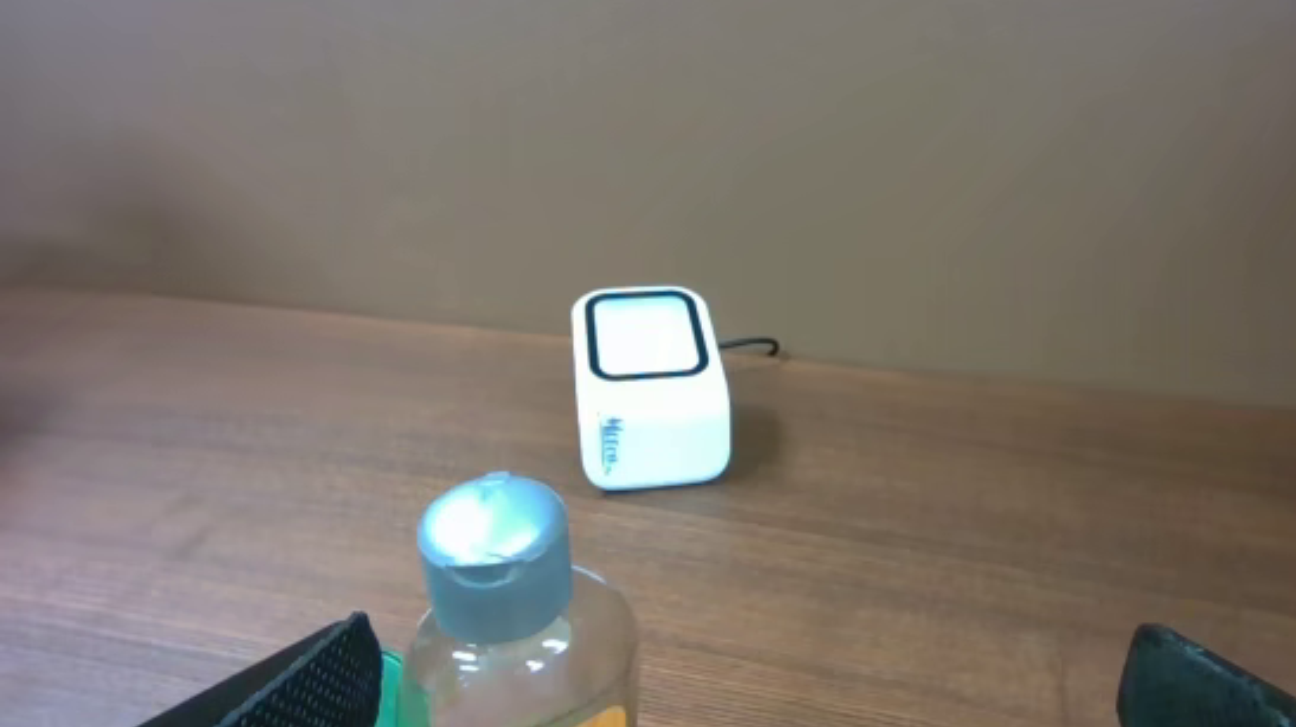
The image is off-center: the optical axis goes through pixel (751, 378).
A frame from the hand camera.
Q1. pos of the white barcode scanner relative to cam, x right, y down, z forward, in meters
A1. (-0.060, 0.000, 0.464)

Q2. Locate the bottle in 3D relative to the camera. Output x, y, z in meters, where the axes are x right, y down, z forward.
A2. (-0.051, 0.067, 0.169)

